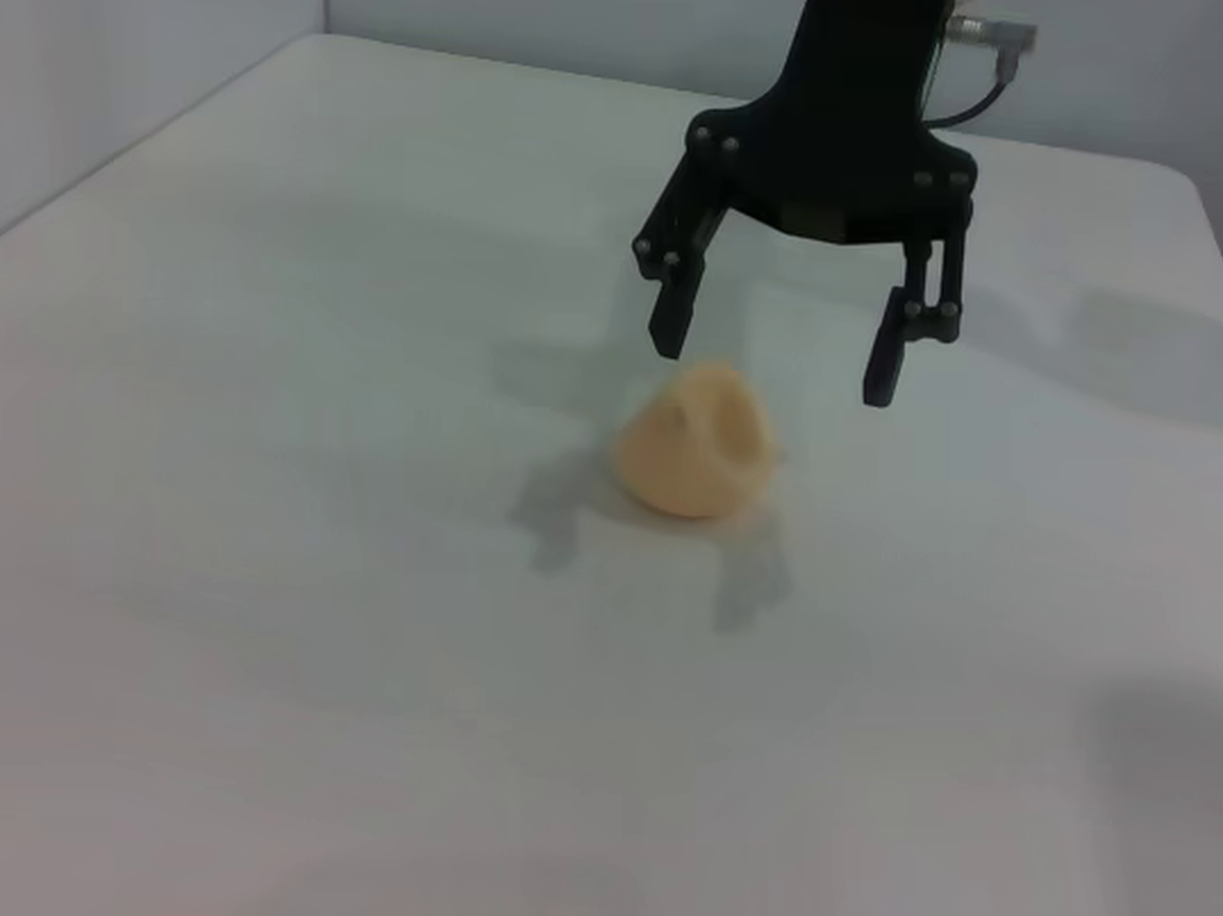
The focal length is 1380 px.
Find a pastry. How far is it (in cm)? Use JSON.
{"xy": [694, 442], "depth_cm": 49.8}
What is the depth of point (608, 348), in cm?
61.3
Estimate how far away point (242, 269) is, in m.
0.646
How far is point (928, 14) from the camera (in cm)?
43.1
